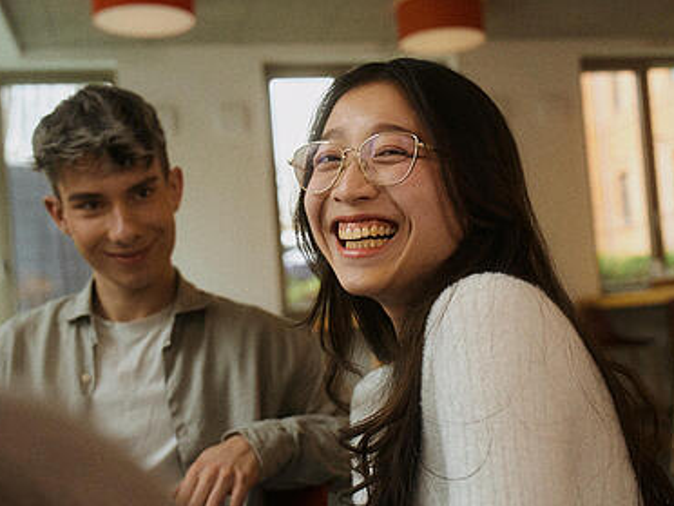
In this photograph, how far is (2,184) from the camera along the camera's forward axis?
7566 mm

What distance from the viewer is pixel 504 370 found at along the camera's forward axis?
82 cm

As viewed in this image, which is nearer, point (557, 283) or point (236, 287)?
point (557, 283)

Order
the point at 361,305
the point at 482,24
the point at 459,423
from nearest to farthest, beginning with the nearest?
1. the point at 459,423
2. the point at 361,305
3. the point at 482,24

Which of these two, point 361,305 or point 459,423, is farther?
point 361,305

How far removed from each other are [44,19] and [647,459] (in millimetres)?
6295

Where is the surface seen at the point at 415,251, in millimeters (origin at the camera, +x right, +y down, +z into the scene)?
(99, -2, 1108)

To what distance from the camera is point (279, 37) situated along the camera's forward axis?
282 inches

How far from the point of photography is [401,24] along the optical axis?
624 cm

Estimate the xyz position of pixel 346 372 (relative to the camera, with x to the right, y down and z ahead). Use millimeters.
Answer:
(17, 202, 1499)

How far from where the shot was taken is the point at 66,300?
1.71 meters

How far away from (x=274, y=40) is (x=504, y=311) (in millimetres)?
6662

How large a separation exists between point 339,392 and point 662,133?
23.0ft

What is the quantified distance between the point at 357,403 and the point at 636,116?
7.25 meters

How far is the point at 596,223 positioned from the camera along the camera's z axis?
771 centimetres

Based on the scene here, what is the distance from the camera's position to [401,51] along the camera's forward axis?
23.7 ft

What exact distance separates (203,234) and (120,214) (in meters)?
5.62

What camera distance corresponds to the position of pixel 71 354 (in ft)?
5.27

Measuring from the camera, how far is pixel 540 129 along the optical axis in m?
7.50

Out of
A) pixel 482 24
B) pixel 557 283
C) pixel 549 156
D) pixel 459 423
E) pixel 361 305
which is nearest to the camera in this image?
pixel 459 423

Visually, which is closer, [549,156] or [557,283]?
[557,283]

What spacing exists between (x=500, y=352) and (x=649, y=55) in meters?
7.71

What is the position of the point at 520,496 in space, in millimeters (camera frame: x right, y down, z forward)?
(166, 219, 790)
